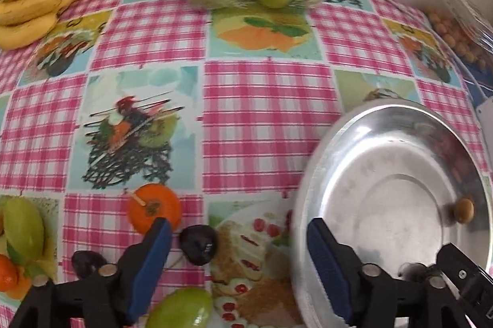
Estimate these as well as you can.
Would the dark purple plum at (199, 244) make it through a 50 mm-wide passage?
Yep
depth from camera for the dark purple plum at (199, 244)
15.1 cm
